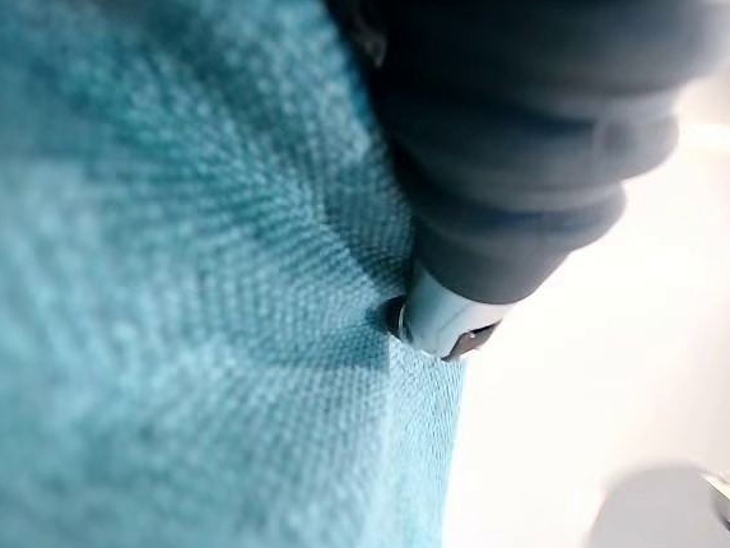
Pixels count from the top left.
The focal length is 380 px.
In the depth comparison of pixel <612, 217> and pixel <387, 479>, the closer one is pixel <612, 217>.
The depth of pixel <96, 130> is 7cm.
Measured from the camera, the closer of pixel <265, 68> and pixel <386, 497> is pixel <265, 68>.
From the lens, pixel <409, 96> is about 7cm away.
